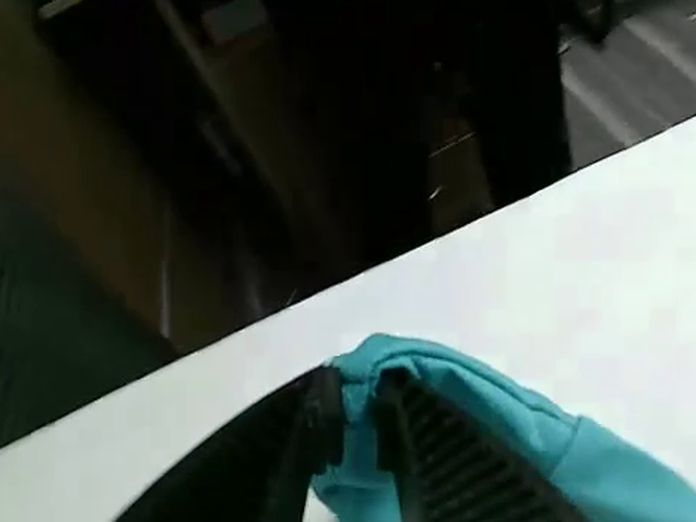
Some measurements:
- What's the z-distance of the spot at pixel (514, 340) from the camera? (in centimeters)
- Approximately 49.3 centimeters.
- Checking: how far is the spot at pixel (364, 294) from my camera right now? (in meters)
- Approximately 0.587 meters.
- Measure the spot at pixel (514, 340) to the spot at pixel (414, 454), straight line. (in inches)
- Approximately 15.9 inches.
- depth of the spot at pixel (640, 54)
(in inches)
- Approximately 76.3 inches.
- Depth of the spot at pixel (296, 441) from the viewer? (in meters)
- Approximately 0.109 meters.
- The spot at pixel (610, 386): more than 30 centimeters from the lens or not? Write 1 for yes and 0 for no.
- 1
